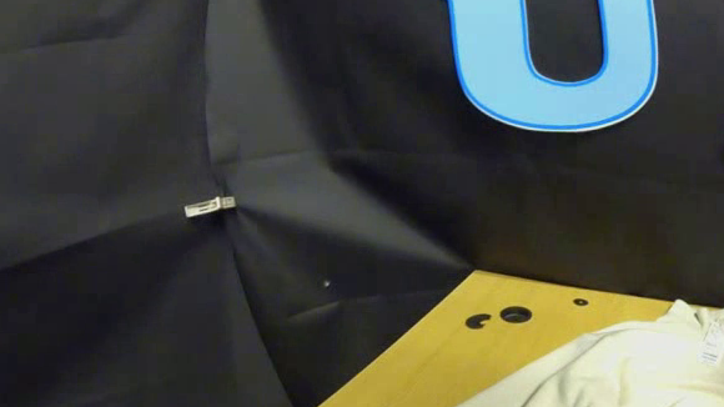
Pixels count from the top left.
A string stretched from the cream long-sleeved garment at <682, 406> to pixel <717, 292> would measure 30.2 centimetres.
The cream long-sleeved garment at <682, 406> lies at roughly 28.3 centimetres from the camera.
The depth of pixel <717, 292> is 45.0 centimetres.
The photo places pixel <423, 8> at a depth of 55.8 centimetres.
